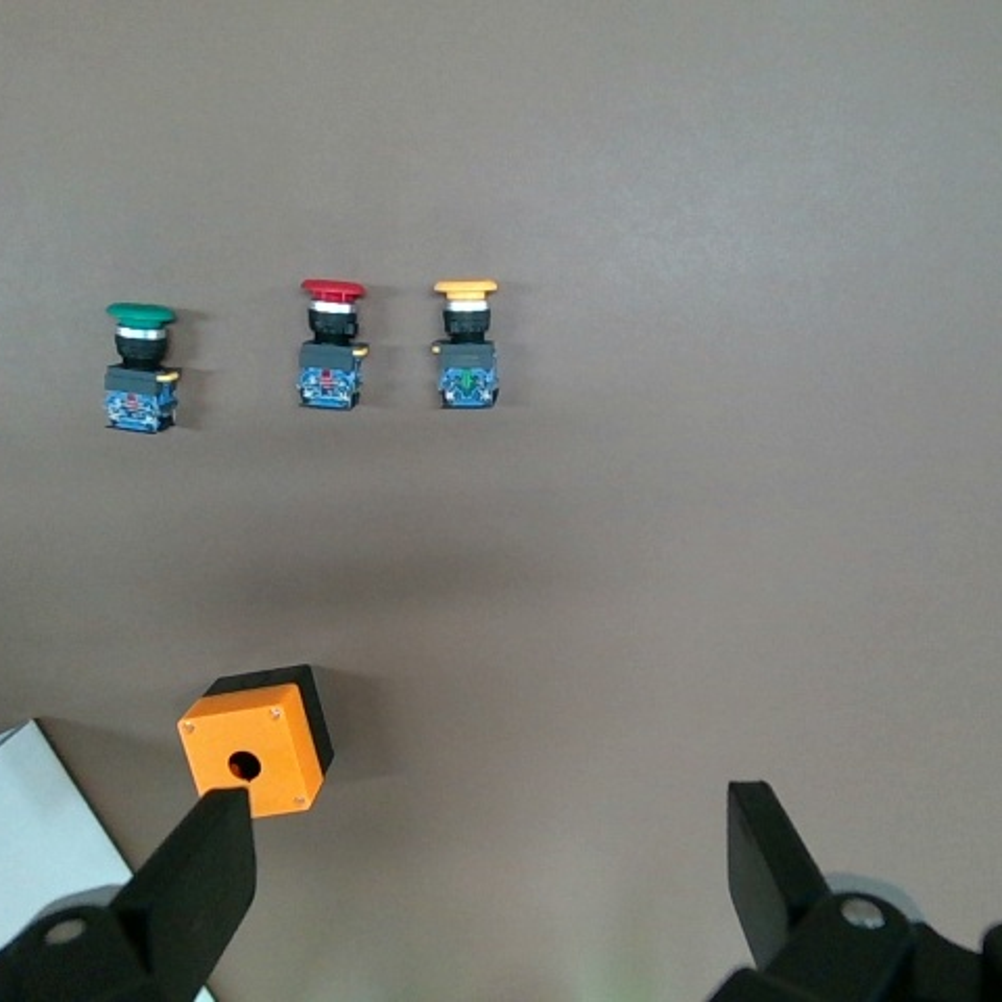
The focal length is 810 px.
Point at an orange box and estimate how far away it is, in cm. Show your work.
Location: (253, 735)
Opposite edges: (238, 676), (274, 813)
Size in pixels = √((274 - 238)² + (813 - 676)²) = 142 px
Real size ≈ 9.7 cm
Depth = focal length × real size / size in pixels = 810 × 9.7 / 142 = 55.3 cm
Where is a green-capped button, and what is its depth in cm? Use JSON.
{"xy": [132, 314], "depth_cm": 49.2}
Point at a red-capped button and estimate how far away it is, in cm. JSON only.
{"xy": [326, 291], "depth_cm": 48.6}
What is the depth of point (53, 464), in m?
0.546
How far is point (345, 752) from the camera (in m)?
0.594
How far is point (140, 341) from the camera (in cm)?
49.9
